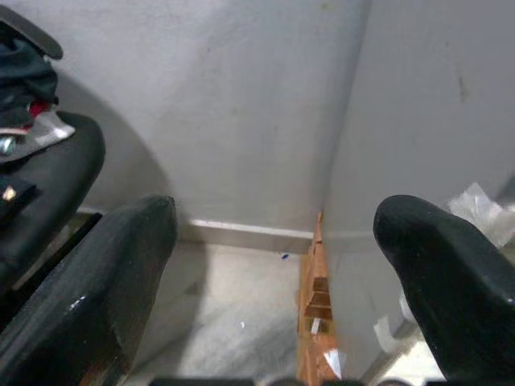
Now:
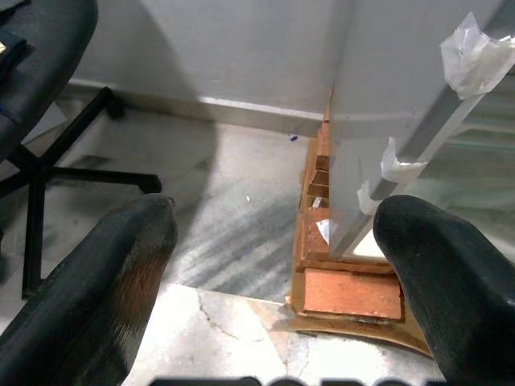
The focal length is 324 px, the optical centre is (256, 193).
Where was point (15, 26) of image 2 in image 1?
[28, 172]
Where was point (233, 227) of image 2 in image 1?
[228, 359]
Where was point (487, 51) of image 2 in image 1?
[501, 217]
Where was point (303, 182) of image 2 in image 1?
[299, 302]
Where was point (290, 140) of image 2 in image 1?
[282, 258]
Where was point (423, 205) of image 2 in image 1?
on the gripper
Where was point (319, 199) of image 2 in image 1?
[317, 320]
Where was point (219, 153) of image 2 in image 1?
[210, 275]
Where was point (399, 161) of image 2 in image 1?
hidden
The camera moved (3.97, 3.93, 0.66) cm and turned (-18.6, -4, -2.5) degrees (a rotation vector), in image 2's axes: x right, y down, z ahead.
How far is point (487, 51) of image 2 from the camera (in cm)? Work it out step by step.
Match in image 1: (501, 217)
Lens distortion: small
Corrected for the turn = (501, 217) rotated by (18.6, 4, 2.5) degrees = (546, 121)
Shift in y = 121 - 51 = 70 px
Pixels from centre = 121 - 193 = -72 px
Depth = (focal length * move down - pixels from centre * move ahead) / shift = (324 * 3.93 - (-72) * 0.66) / 70 = (1273.32 - (-47.52)) / 70 = 1320.84 / 70 = 18.9 cm
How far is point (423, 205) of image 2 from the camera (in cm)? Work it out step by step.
Match in image 1: it moves with the camera, so can't triangulate
Depth: about 8.6 cm
